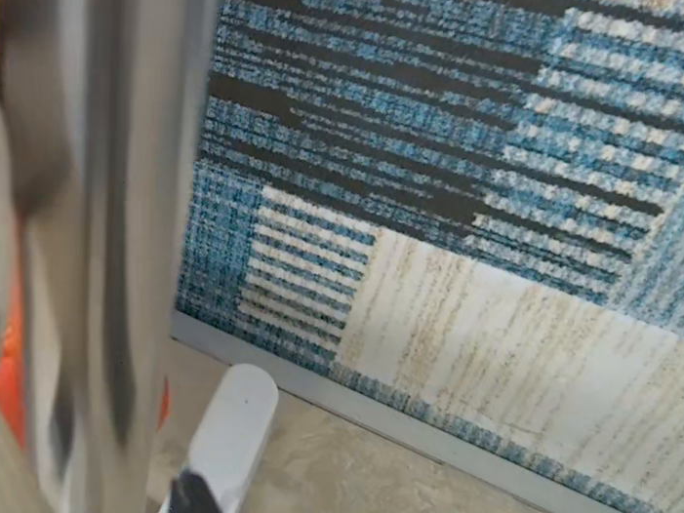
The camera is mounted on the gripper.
Work out which of the surface at (x=262, y=38) and the surface at (x=539, y=407) is closer to the camera. Answer in JSON.
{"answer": "surface at (x=262, y=38)"}
Work out which of the surface at (x=438, y=319) and the surface at (x=672, y=202) is closer to the camera. Answer in JSON.
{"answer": "surface at (x=672, y=202)"}
Work out which of the surface at (x=447, y=36) and the surface at (x=404, y=412) is closer to the camera. Answer in JSON.
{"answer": "surface at (x=447, y=36)"}
